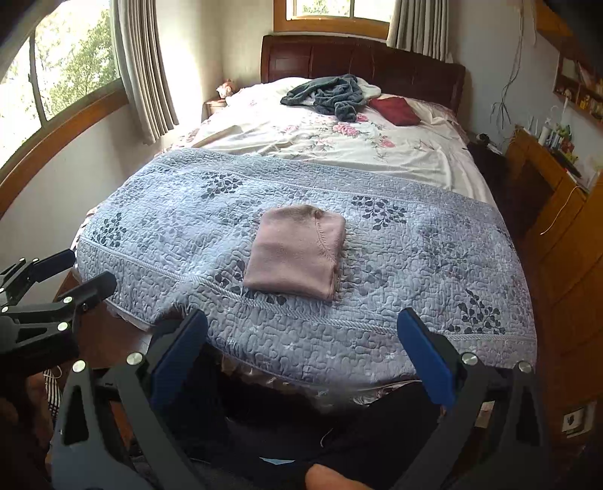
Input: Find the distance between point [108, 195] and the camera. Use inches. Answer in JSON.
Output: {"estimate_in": 44.8}
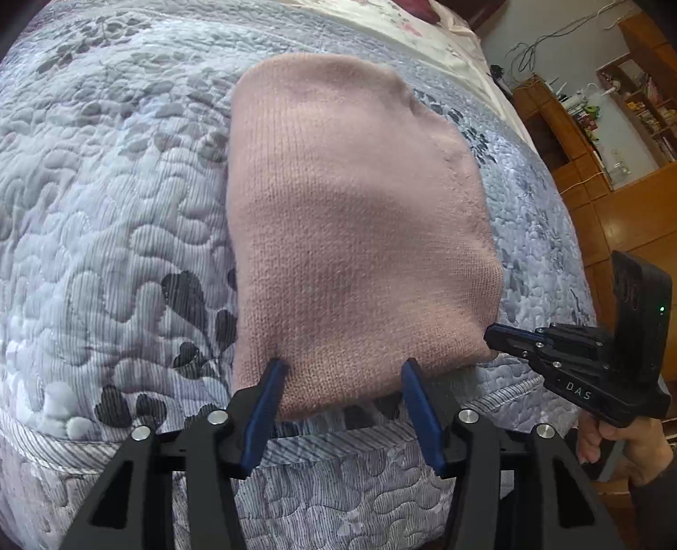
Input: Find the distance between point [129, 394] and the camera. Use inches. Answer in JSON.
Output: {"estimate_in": 3.6}
